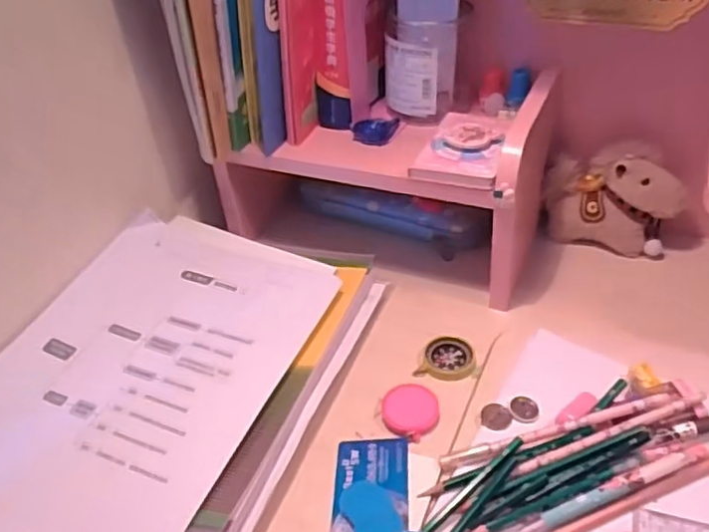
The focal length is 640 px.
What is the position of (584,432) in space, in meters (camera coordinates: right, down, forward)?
(0.167, 0.121, 0.465)

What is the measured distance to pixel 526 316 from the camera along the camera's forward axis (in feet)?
1.941

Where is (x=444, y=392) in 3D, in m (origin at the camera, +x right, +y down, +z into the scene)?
(0.075, 0.104, 0.531)

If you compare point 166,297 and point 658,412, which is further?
point 166,297

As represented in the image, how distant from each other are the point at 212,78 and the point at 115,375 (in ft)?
0.865

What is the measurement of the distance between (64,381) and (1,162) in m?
0.177

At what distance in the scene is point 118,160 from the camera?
23.61 inches

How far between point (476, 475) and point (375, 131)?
0.316 metres

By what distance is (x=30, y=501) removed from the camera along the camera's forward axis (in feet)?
1.409

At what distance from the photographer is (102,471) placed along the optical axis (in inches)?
17.20

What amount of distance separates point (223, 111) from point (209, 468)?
12.54 inches

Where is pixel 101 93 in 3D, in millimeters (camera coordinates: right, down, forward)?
(-217, -148, 556)

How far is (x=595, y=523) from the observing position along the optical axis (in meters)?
0.426

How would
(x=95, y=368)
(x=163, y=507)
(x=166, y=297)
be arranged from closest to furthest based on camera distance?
(x=163, y=507) → (x=95, y=368) → (x=166, y=297)

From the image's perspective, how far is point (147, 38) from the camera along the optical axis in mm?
583

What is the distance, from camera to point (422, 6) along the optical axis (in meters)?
0.588

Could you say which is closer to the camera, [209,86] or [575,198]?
[209,86]

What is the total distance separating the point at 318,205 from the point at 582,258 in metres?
0.289

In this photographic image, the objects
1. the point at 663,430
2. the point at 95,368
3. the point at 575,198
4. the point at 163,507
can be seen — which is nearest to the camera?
the point at 163,507

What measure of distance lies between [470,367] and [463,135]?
0.662 feet

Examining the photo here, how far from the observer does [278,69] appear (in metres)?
0.574

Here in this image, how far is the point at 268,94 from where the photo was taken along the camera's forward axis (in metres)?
0.586

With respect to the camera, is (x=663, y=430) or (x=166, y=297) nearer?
(x=663, y=430)
